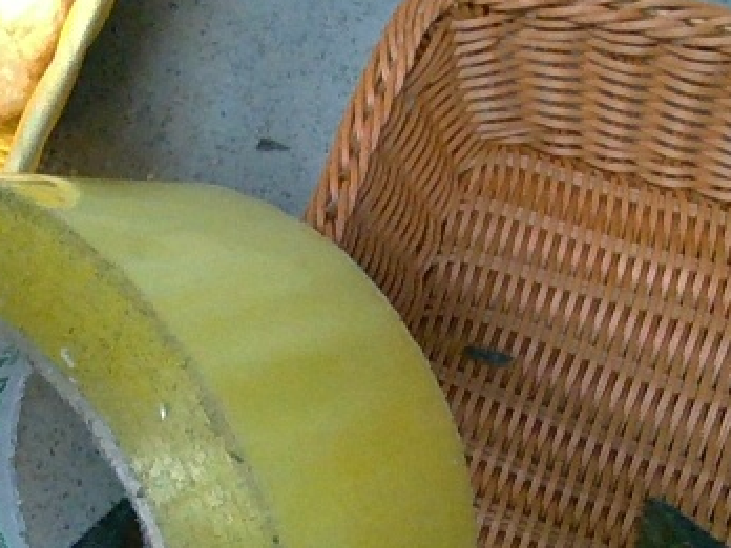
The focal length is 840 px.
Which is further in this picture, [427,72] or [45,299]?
[427,72]

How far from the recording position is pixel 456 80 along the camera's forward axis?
30.5cm

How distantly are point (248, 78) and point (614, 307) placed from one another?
0.580ft

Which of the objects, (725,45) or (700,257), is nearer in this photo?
(725,45)

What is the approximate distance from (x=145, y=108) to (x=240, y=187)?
59 millimetres

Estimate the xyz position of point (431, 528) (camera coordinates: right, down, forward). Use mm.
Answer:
(8, 33, 106)

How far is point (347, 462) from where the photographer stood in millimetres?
94

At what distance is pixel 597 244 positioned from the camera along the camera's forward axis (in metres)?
0.309

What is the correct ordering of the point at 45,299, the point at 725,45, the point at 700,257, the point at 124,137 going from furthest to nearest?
the point at 124,137, the point at 700,257, the point at 725,45, the point at 45,299

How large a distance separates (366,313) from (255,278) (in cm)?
2.0

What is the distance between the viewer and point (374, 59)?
0.283 metres

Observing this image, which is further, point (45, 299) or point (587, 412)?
point (587, 412)

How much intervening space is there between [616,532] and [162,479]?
224 millimetres

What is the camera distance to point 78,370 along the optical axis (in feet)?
0.285

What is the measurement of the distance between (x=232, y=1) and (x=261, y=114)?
6.1 cm

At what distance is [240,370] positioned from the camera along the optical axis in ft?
0.287

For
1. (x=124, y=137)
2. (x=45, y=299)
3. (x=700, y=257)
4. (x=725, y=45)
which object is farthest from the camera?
(x=124, y=137)

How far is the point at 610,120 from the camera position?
307 mm

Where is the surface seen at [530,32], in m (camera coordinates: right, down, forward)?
(0.056, -0.082, 0.296)

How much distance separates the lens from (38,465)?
0.158 meters

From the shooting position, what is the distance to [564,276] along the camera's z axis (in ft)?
1.000

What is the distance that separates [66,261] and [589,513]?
231 millimetres

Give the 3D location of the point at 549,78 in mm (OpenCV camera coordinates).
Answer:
(64, -68, 305)
